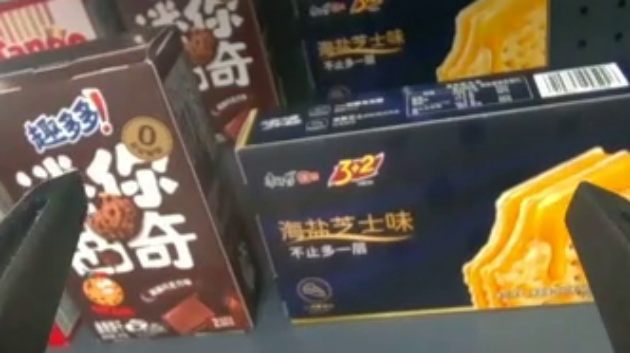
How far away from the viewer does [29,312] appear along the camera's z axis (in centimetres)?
9.6

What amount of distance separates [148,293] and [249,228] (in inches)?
2.41

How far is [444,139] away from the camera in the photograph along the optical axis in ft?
0.806

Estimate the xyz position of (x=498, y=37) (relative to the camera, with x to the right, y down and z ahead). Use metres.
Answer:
(0.118, -0.089, 0.423)

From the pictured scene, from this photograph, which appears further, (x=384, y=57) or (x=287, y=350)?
(x=384, y=57)

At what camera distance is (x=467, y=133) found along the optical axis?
244mm

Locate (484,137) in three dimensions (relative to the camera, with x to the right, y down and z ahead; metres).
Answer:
(0.064, -0.014, 0.244)

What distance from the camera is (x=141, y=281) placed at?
29.0cm

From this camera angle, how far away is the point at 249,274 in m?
0.309

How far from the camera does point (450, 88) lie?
0.864 ft

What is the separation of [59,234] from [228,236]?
176 millimetres

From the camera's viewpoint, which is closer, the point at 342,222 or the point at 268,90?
the point at 342,222

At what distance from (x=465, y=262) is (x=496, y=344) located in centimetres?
3.8

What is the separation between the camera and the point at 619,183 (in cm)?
24.7

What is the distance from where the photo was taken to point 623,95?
0.230 m

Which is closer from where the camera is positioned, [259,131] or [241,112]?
[259,131]

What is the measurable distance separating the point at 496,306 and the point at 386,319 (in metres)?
0.051

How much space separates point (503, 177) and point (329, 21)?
215mm

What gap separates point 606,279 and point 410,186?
0.146m

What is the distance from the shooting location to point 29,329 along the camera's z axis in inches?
3.77

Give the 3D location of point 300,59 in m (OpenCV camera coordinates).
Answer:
(-0.011, -0.083, 0.463)
